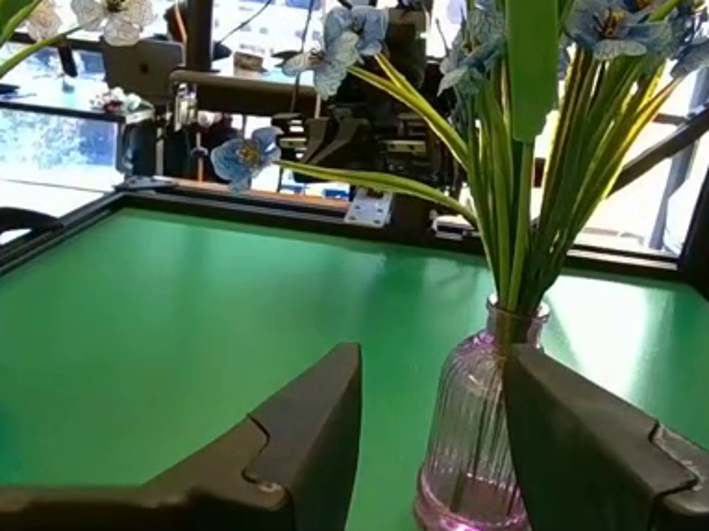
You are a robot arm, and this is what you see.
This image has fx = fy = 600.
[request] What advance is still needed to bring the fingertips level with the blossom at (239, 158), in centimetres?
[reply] 17.0 cm.
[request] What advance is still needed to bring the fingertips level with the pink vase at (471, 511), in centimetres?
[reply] 14.6 cm.
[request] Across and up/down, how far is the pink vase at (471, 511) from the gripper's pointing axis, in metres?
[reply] 0.034 m to the right; 0.169 m down.
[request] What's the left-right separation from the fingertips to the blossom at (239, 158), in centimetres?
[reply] 7.5 cm to the left.
